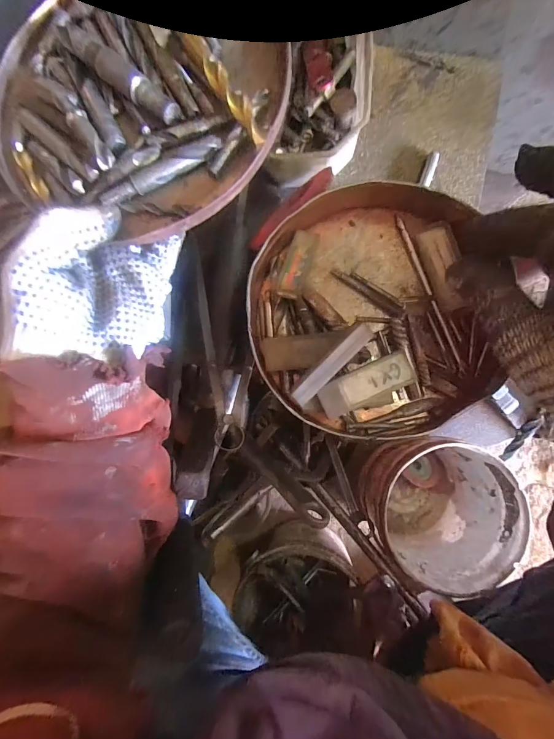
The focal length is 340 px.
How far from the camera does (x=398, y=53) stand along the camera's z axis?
0.364 meters

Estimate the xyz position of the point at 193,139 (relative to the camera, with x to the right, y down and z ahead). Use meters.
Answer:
(-0.052, -0.142, 0.211)

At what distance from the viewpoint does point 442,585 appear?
0.460m

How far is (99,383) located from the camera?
8.03 inches

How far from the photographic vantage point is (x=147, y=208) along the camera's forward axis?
21.1 centimetres

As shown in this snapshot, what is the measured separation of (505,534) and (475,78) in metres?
0.567

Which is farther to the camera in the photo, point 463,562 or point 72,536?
point 463,562

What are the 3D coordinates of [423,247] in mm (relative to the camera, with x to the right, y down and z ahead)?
(125, -104, 292)

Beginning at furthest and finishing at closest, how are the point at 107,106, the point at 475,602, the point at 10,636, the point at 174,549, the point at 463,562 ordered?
the point at 463,562
the point at 475,602
the point at 174,549
the point at 107,106
the point at 10,636

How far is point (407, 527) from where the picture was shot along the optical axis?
62.1cm

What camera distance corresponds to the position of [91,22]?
235 mm

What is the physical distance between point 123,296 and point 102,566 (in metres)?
0.174

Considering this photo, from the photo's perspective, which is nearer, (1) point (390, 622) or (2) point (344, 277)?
(2) point (344, 277)

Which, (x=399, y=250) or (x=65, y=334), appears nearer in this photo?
(x=65, y=334)

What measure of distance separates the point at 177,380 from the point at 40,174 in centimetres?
20.2

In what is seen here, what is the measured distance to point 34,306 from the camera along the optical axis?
0.606 ft

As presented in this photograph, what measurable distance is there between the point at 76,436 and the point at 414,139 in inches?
16.44

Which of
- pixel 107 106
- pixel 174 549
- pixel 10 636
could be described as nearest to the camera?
pixel 10 636

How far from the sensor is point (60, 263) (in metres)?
0.196

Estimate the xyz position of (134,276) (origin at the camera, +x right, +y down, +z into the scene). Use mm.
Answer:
(-94, -61, 226)

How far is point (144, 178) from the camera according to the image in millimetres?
209

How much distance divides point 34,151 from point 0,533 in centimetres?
24.0

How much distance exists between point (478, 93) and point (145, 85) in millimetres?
346
